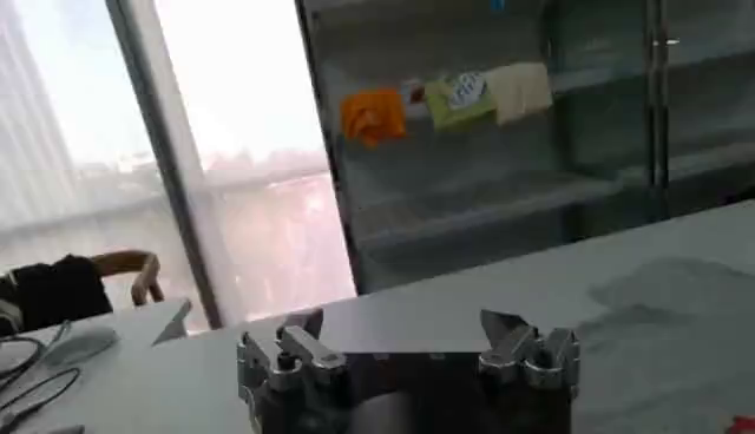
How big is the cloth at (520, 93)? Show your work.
Actual size ≈ 15.5 cm
Edge pixels: (513, 64), (526, 114)
Size in the image = √((526 − 513)² + (114 − 64)²) = 52 px
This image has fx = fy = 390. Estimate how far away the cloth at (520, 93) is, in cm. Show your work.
Depth = focal length × actual size ÷ size in the image = 390 × 15.5 ÷ 52 = 116.2 cm
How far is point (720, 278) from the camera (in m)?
0.50
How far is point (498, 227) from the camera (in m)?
1.63
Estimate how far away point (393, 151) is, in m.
1.53
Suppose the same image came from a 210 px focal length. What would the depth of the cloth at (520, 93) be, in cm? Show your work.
Depth = focal length × actual size ÷ size in the image = 210 × 15.5 ÷ 52 = 62.6 cm
